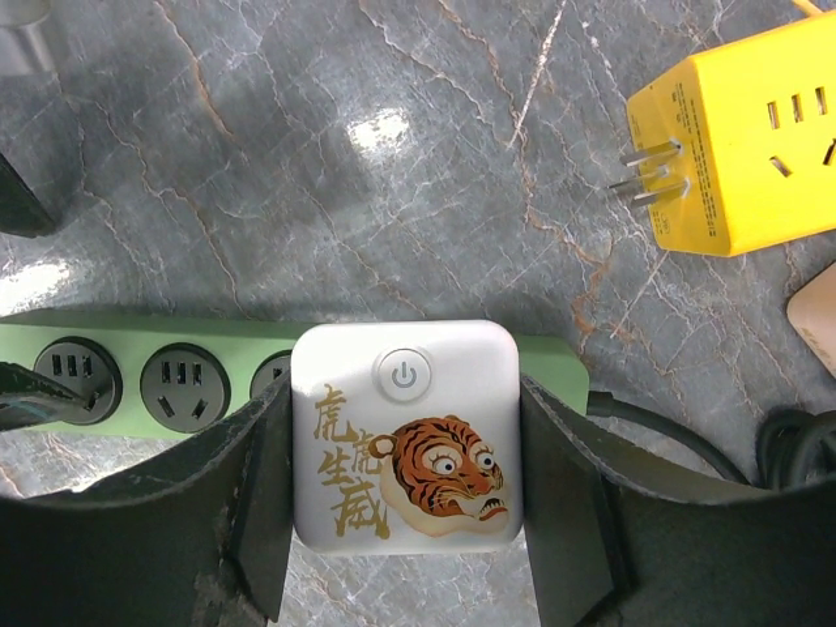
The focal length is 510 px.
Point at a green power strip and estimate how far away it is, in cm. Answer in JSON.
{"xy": [239, 345], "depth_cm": 19.6}
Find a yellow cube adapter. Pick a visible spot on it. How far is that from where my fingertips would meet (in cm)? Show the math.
Where the fingertips would meet: pixel (408, 386), depth ≈ 14.9 cm
Yellow cube adapter: pixel (733, 129), depth ≈ 14.3 cm
Forward = object depth − fingertip depth = 14.3 − 14.9 = -0.6 cm
Right of the fingertips ≈ 9.2 cm
Down from the fingertips ≈ -7.3 cm
Total distance = √(forward² + right² + down²) = √((-0.6)² + 9.2² + (-7.3)²) = 11.8 cm
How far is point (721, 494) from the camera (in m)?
0.065
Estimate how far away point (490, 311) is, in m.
0.216
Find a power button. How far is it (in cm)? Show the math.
Pixel: (405, 375)
Opposite edges: (378, 375), (430, 375)
Size in pixels = 430 − 378 = 52 px
Actual size ≈ 1.3 cm
Distance = focal length × actual size ÷ size in pixels = 510 × 1.3 ÷ 52 = 12.8 cm
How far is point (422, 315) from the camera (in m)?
0.219
